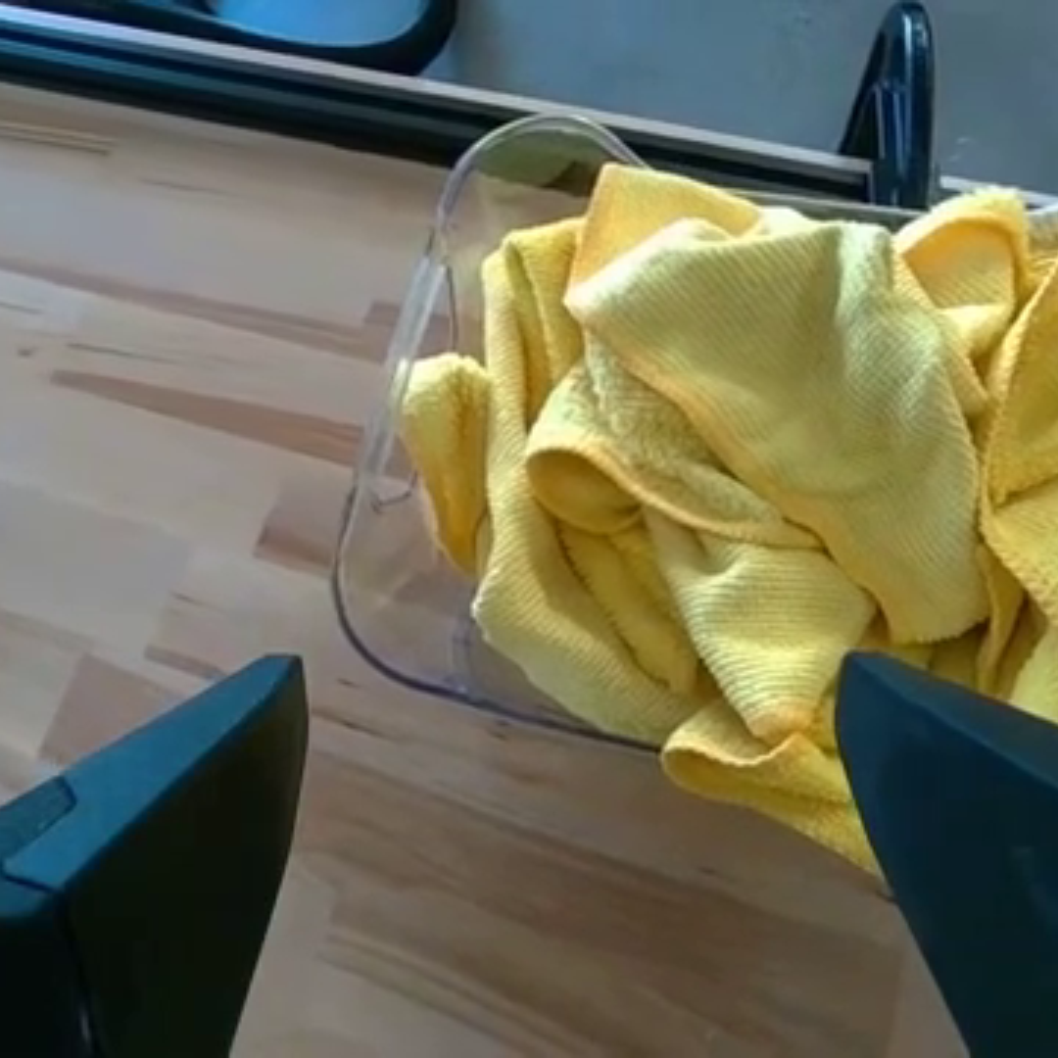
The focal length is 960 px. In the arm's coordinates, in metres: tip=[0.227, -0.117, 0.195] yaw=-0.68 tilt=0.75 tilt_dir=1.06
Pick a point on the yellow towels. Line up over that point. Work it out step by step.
Yellow towels: pixel (918, 468)
Going straight down, the gripper lands at: (621, 830)
Offset right in the image ≈ 0.071 m
Offset up in the image ≈ 0.069 m
Image right, in the arm's axes = (cos(yaw), sin(yaw)) = (cos(-0.68), sin(-0.68)) = (0.778, -0.629)
Image up, in the arm's axes = (-sin(yaw), cos(yaw)) = (0.629, 0.778)
Move = offset right * image right + offset up * image up = 0.071 * (0.778, -0.629) + 0.069 * (0.629, 0.778) = (0.099, 0.009) m
New position = tip + move = (0.227, -0.117) + (0.099, 0.009) = (0.326, -0.108) m
Length of the move = sqrt(0.099^2 + 0.009^2) = 0.099 m
Lined up before moving (within 0.02 m)? 0.099 >= 0.02, so no
